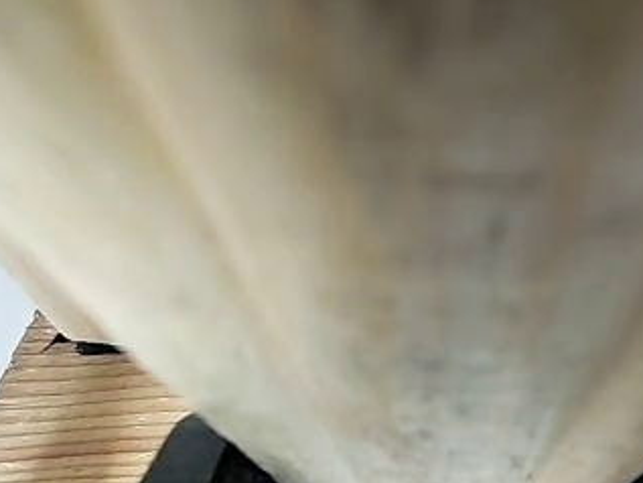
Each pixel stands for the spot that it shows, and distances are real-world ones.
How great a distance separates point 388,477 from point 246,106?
42 millimetres

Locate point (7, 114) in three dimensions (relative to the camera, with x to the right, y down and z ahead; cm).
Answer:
(-2.0, -0.8, 4.7)

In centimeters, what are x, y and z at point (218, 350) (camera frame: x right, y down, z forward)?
(-0.9, 1.0, 5.9)

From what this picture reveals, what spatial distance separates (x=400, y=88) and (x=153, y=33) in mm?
15

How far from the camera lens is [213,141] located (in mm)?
43

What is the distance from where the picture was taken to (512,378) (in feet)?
0.173

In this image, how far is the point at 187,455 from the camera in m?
0.068

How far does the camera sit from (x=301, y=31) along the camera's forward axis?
0.038 meters

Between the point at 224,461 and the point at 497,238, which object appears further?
the point at 224,461

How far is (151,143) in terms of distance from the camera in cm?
4.5

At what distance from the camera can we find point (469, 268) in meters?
0.045

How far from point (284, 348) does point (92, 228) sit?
18 millimetres

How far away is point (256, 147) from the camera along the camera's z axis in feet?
0.141

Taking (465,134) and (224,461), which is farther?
(224,461)

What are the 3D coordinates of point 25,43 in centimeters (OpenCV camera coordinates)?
(-1.7, -1.1, 4.3)

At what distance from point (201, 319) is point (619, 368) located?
1.48 inches

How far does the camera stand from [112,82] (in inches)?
1.69

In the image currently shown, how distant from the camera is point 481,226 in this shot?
4.3 centimetres

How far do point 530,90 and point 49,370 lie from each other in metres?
0.216
